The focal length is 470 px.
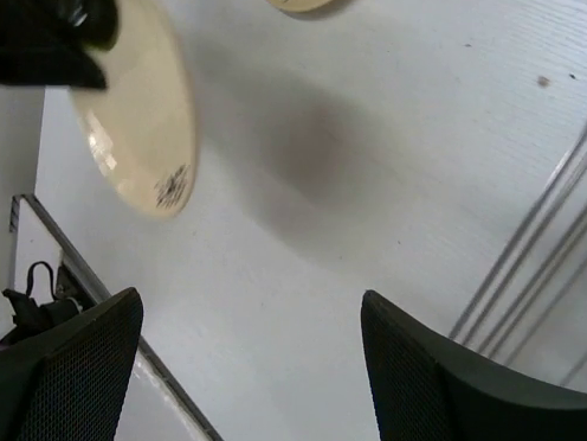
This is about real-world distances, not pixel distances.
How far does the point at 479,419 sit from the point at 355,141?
33.5cm

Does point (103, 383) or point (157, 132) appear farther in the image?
point (157, 132)

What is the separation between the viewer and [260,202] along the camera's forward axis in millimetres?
463

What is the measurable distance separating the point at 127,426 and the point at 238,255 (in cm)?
39.8

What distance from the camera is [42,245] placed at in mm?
835

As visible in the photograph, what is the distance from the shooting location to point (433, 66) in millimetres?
339

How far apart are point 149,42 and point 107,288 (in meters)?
0.530

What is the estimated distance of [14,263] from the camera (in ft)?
3.224

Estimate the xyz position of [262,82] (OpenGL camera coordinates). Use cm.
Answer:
(-3.0, 13.0, -44.7)

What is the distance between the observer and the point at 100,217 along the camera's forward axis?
69.2 centimetres

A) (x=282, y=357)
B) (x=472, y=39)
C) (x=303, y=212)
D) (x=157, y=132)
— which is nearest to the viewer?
(x=157, y=132)

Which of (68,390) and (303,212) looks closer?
(68,390)

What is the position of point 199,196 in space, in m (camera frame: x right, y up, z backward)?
(-0.108, 0.027, -0.527)

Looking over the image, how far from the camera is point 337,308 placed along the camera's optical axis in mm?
413

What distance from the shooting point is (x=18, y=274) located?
0.942m

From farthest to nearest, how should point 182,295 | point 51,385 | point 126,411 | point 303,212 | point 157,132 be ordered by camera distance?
1. point 126,411
2. point 182,295
3. point 303,212
4. point 157,132
5. point 51,385

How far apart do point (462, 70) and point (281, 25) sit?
0.176 meters

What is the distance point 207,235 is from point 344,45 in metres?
0.252

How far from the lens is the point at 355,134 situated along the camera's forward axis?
1.266ft

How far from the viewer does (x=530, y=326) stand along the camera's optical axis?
12.19 inches

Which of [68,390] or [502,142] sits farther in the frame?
[502,142]

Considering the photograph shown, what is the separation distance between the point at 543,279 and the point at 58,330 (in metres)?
0.295

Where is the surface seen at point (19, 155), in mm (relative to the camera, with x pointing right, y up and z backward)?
(-535, 126, -881)
